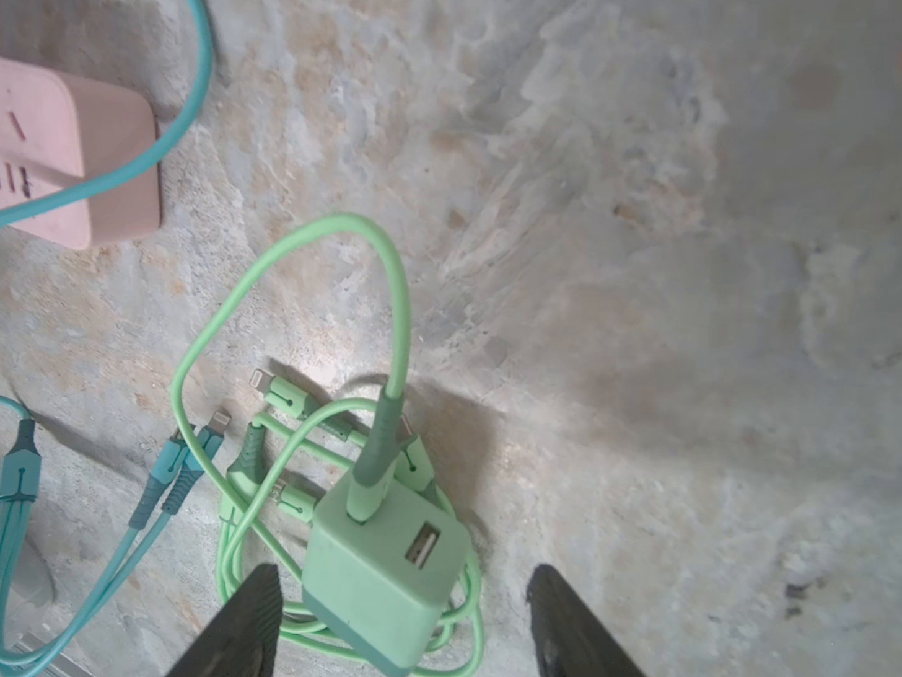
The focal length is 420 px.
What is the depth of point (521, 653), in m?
0.151
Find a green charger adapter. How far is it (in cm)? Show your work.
Location: (384, 566)
Endpoints: (311, 526), (442, 611)
Size in pixels = sqrt((442 - 311)^2 + (611 - 526)^2) = 156 px
Actual size: about 3.9 cm
Depth = focal length * actual size / size in pixels = 420 * 3.9 / 156 = 10.5 cm
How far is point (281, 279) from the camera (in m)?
0.138
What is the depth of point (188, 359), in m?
0.161
